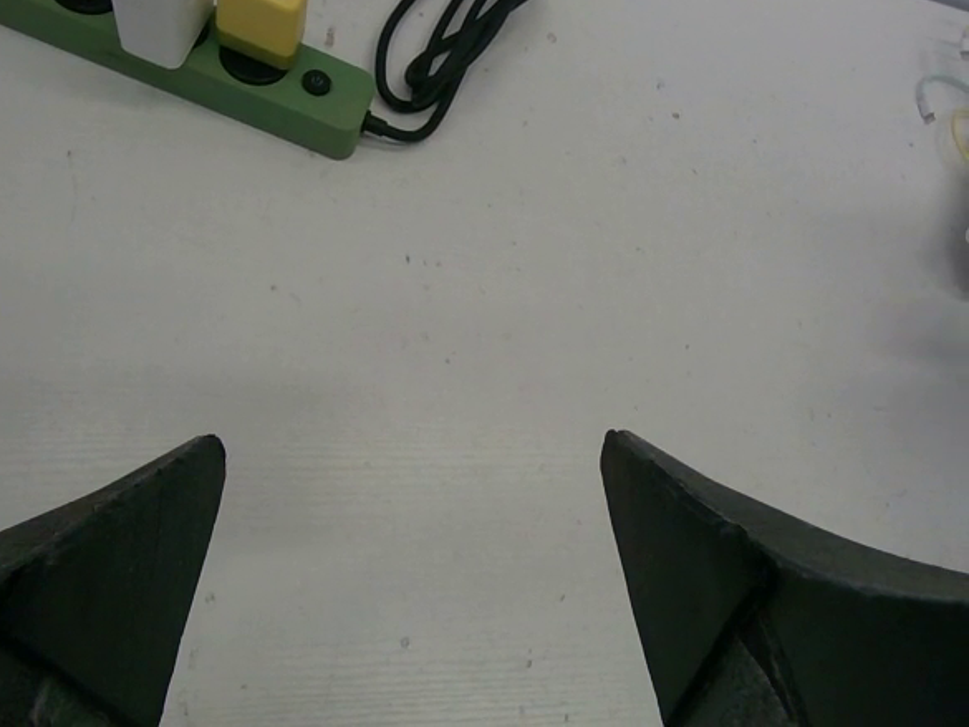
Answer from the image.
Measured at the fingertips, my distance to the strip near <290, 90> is 0.27 m.
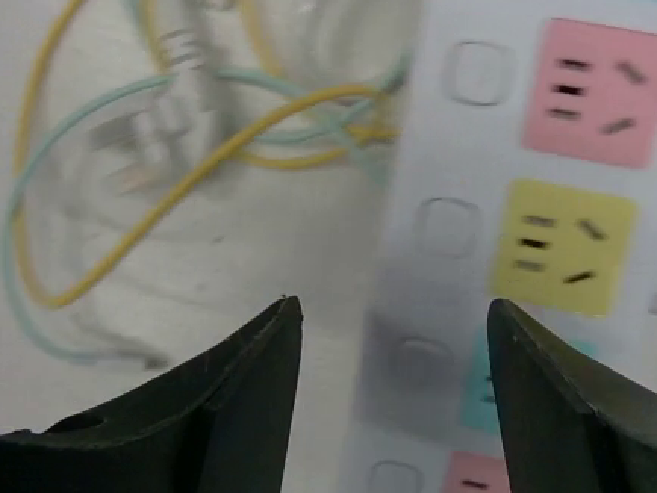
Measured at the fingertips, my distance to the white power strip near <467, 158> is 0.05 m.
